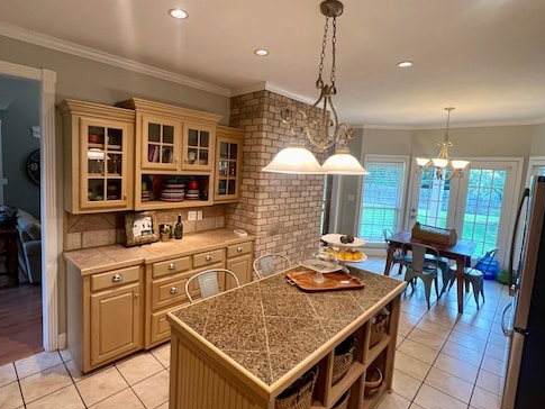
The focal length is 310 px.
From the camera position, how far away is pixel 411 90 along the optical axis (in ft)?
11.6

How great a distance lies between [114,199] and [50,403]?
4.97 ft

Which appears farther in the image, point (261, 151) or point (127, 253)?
point (261, 151)

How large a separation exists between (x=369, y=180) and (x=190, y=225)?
401cm

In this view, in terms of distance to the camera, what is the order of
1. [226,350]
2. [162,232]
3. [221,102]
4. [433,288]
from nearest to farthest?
[226,350], [162,232], [221,102], [433,288]

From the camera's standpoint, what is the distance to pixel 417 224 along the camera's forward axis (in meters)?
4.53

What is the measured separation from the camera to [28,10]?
1.78m

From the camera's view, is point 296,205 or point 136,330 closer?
point 136,330

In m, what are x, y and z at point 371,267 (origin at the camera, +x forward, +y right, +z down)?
(5.48, 1.65, 1.08)

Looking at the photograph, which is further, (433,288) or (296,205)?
(433,288)

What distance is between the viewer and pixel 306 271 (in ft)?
8.00

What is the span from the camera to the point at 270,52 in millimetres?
2481

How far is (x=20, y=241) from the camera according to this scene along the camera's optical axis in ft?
12.1

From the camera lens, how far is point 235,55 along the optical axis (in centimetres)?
255

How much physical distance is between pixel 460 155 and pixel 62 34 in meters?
6.01

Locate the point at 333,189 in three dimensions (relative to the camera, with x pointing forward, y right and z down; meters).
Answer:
(6.32, 1.18, -0.32)

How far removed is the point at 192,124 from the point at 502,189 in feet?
16.8

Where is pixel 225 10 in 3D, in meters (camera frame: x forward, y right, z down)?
(1.83, -0.30, -1.19)

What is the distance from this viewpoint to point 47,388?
212 cm

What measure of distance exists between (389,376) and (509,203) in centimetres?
419

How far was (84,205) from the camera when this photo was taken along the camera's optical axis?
2.32 metres

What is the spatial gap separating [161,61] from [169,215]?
5.00 ft

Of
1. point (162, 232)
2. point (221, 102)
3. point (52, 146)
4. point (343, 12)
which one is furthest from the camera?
point (221, 102)
